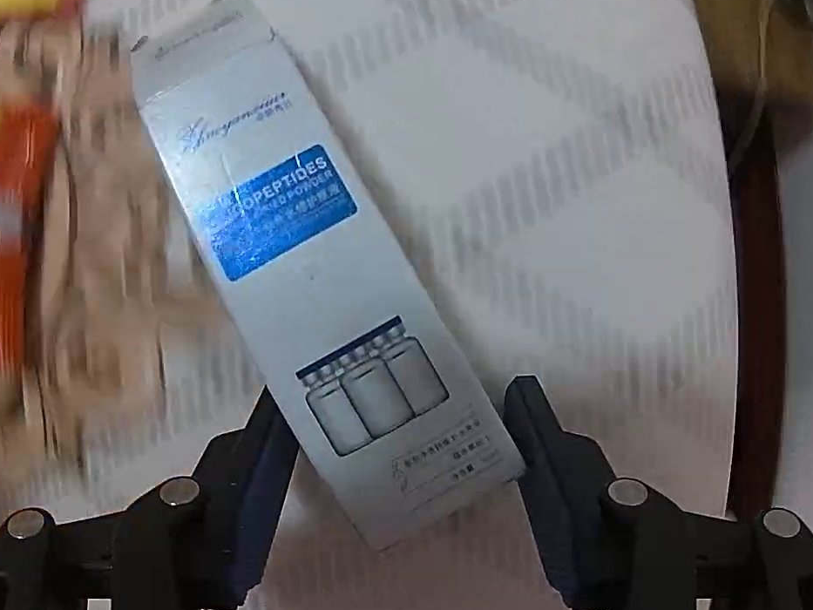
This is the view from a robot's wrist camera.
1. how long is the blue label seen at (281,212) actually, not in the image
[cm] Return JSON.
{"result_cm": 2.9}
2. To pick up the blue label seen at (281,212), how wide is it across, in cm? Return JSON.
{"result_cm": 1.6}
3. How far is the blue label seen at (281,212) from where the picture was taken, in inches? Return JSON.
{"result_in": 4.0}
